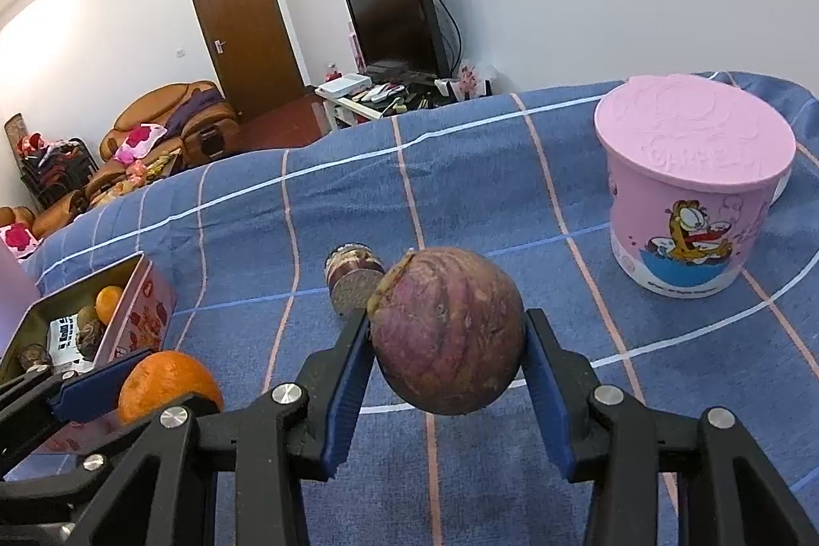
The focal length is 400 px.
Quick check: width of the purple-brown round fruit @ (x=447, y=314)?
4.1 centimeters.

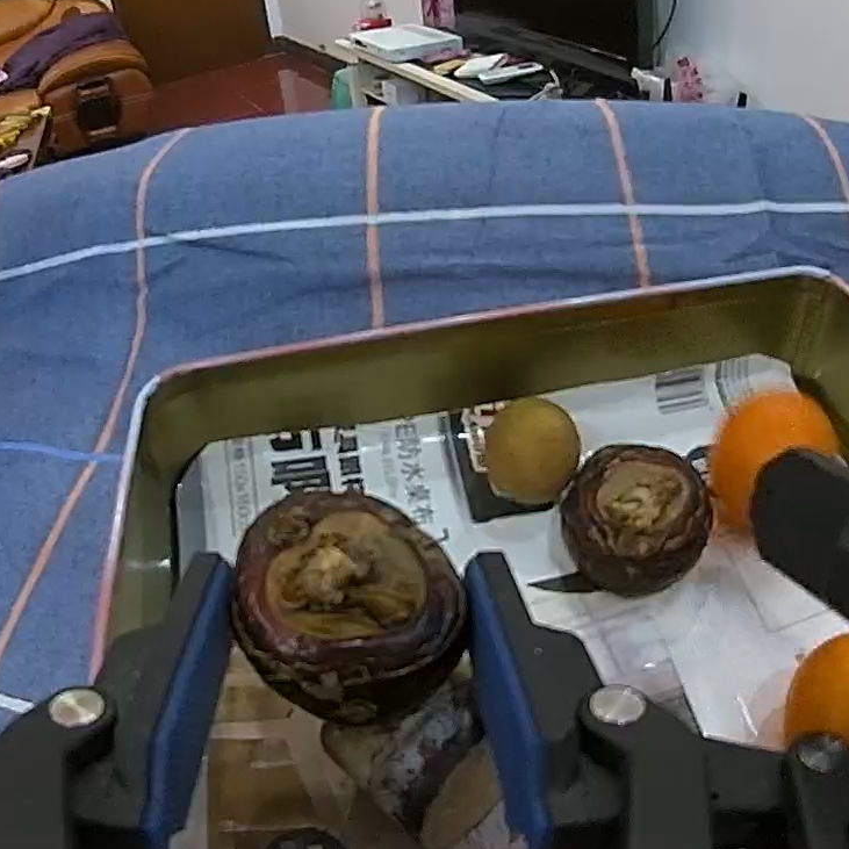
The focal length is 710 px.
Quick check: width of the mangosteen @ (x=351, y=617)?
4.1 centimeters.

